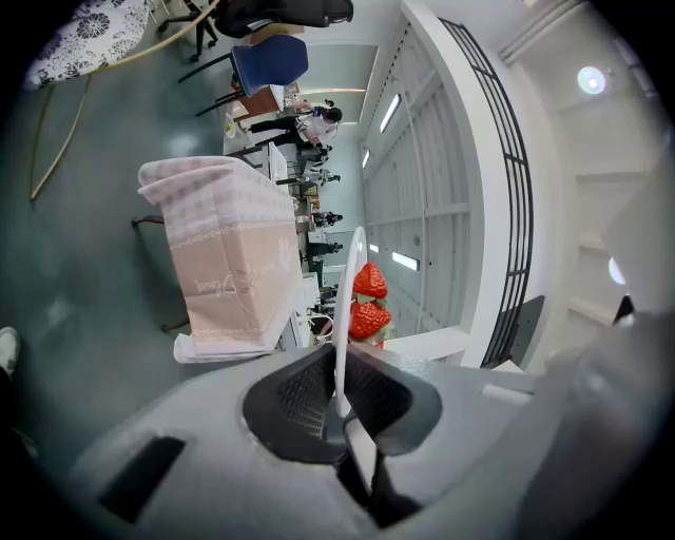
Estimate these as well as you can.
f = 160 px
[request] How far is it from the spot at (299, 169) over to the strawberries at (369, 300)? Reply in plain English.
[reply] The distance separating the spot at (299, 169) and the strawberries at (369, 300) is roughly 4.97 m.
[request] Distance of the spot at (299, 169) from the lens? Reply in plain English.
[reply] The image puts the spot at (299, 169) at a depth of 4.07 m.
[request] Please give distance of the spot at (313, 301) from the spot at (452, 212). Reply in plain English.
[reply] As the crow flies, the spot at (313, 301) to the spot at (452, 212) is 2.12 m.
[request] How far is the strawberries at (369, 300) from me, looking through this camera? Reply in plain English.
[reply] Along the camera's viewing axis, the strawberries at (369, 300) are 0.13 m out.
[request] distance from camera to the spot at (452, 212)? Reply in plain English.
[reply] Relative to the camera, the spot at (452, 212) sits at a depth of 1.69 m.
